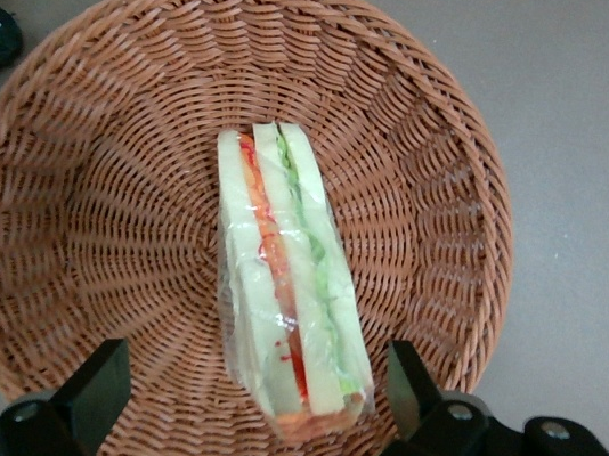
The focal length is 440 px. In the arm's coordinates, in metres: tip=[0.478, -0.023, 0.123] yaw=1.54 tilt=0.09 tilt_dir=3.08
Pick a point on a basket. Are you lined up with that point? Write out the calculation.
Basket: pixel (87, 192)
Spot straight below the gripper: (263, 341)
Offset right in the picture ≈ -0.114 m
Offset up in the picture ≈ 0.056 m
Picture right, in the arm's axes = (cos(yaw), sin(yaw)) = (cos(1.54), sin(1.54)) = (0.031, 1.000)
Picture up, in the arm's axes = (-sin(yaw), cos(yaw)) = (-1.000, 0.031)
Move = offset right × picture right + offset up × picture up = -0.114 × (0.031, 1.000) + 0.056 × (-1.000, 0.031) = (-0.060, -0.112) m
Target = tip + move = (0.478, -0.023) + (-0.060, -0.112) = (0.418, -0.135) m
Length of the move = √((-0.060)² + (-0.112)²) = 0.127 m
Lined up (within 0.02 m)? 0.127 ≥ 0.02, so no
